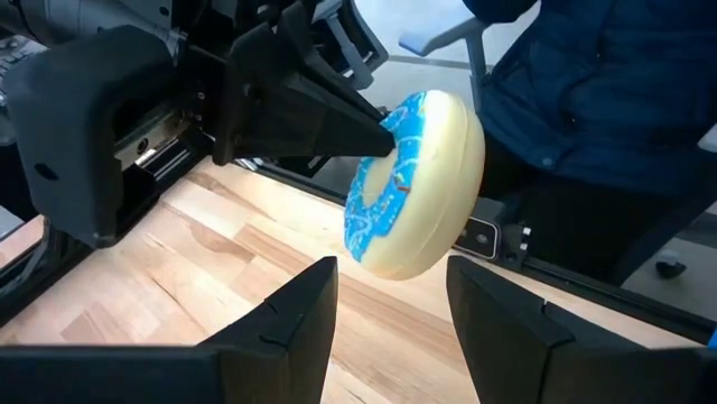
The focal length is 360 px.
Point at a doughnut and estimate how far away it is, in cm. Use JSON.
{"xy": [411, 196], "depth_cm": 12.9}
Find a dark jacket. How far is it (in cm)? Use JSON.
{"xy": [598, 90], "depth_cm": 57.8}
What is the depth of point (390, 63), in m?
2.320
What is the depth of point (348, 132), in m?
0.161
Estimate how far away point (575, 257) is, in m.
0.599
